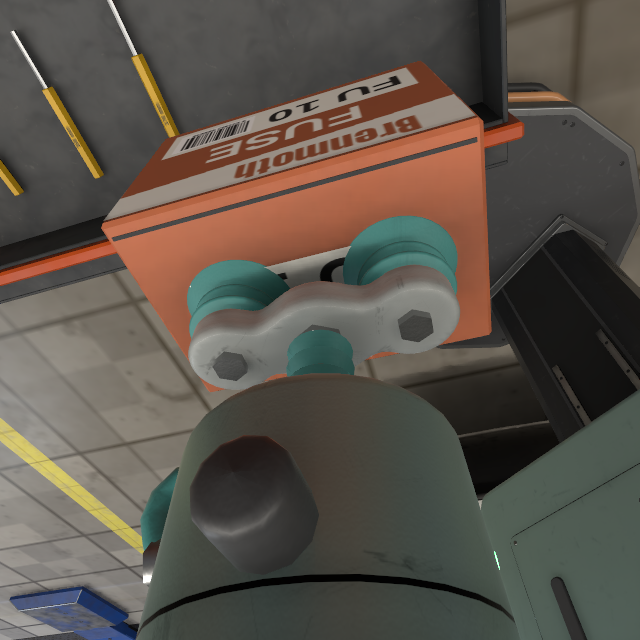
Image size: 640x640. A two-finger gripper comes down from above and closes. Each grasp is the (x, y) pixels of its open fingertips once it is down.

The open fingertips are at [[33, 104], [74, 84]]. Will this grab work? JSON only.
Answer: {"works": true}

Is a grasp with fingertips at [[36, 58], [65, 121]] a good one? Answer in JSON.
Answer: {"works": false, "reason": "too_narrow"}

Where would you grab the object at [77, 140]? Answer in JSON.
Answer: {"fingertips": [[49, 114], [76, 105]]}

